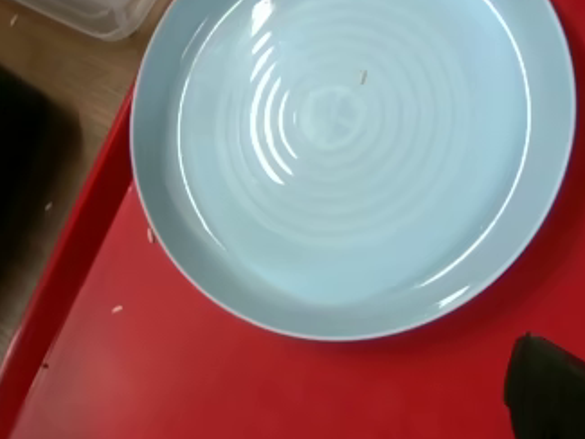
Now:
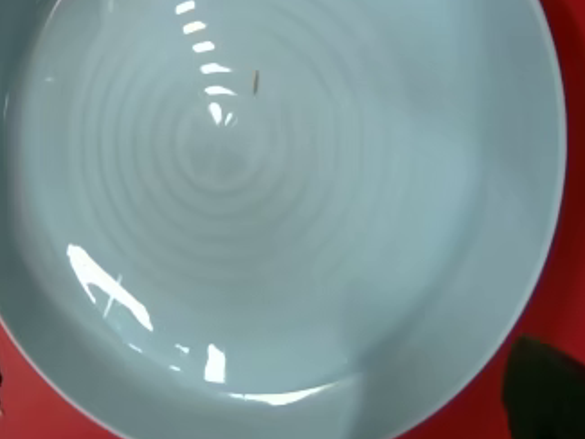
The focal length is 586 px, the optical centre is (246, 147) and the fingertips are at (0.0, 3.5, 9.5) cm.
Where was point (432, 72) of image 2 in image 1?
[488, 86]
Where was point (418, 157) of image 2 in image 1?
[471, 141]
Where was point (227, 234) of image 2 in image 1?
[327, 181]
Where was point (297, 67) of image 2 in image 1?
[393, 71]
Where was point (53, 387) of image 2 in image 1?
[186, 277]
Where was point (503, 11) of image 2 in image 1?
[542, 49]
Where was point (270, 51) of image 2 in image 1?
[374, 58]
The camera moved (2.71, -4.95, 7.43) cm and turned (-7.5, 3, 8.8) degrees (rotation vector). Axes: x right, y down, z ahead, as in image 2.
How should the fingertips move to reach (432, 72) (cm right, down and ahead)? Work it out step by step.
In image 1: (488, 86)
Lens distortion: small
Without the rotation = (488, 86) rotated by (7.5, -3, -8.8) degrees = (441, -25)
Parallax in y = -25 - 72 = -97 px
Pixels from centre = -25 - 147 = -172 px
Depth = (focal length · move down - pixels from centre · move ahead) / parallax = (586 · (-4.95) - (-172) · 7.43) / (-97) = (-2900.7 - (-1277.96)) / (-97) = -1622.74 / (-97) = 16.7 cm
Right of the camera = (x - centre x) · depth / focal length = (432 - 246) · 16.7 / 586 = 5.3 cm
Down from the camera = (y - centre y) · depth / focal length = (72 - 147) · 16.7 / 586 = -2.1 cm
From the fingertips = (right, down, depth) - fingertips = (5.3, -2.1, 16.7) - (0.0, 3.5, 9.5) = (5.3, -5.6, 7.2) cm
Between the fingers? no
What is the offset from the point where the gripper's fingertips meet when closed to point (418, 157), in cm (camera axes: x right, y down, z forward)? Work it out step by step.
In image 1: (471, 141)
Lens distortion: small
Without the rotation = (471, 141) rotated by (7.5, -3, -8.8) degrees = (430, 33)
Parallax in y = 33 - 157 = -124 px
Pixels from centre = 33 - 147 = -114 px
Depth = (focal length · move down - pixels from centre · move ahead) / parallax = (586 · (-4.95) - (-114) · 7.43) / (-124) = (-2900.7 - (-847.02)) / (-124) = -2053.68 / (-124) = 16.6 cm
Right of the camera = (x - centre x) · depth / focal length = (418 - 246) · 16.6 / 586 = 4.9 cm
Down from the camera = (y - centre y) · depth / focal length = (157 - 147) · 16.6 / 586 = 0.3 cm
From the fingertips = (right, down, depth) - fingertips = (4.9, 0.3, 16.6) - (0.0, 3.5, 9.5) = (4.9, -3.2, 7.1) cm
Between the fingers? no
